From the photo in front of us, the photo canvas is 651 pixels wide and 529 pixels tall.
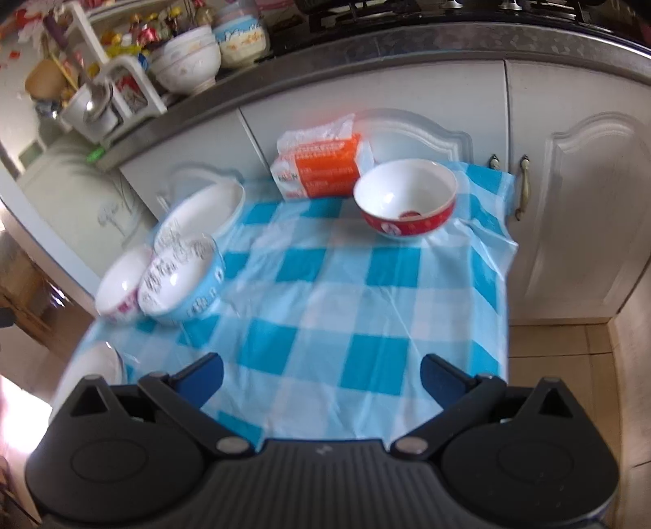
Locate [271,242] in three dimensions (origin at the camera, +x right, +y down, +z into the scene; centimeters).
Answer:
(-6.9, -5.8, 40.9)

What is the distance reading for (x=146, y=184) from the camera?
2.050ft

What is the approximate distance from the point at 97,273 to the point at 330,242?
668 millimetres

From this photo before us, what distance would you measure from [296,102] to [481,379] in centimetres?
45.5

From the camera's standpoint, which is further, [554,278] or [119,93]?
[554,278]

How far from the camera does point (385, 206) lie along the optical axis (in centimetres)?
35.8

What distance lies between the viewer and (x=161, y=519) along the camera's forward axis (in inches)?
1.28

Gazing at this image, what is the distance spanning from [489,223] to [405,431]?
0.857 ft

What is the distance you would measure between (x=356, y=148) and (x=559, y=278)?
1.801ft

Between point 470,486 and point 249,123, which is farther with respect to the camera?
point 249,123

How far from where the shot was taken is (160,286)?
37.1 centimetres

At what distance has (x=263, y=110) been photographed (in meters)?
0.43

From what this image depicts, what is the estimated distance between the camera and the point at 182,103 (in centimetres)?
41.3

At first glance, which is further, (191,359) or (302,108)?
(302,108)

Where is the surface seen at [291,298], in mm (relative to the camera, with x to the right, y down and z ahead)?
(-34, 16, 336)

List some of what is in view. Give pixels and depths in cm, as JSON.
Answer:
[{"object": "checked tablecloth", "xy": [326, 293], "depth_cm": 32.5}, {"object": "white cabinet doors", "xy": [570, 204], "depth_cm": 39.3}, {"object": "red bowl", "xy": [407, 200], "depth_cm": 35.6}, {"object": "orange packet", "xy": [322, 171], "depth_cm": 39.4}]

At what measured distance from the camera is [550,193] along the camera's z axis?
0.40 m

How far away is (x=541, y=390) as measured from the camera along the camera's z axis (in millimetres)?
68
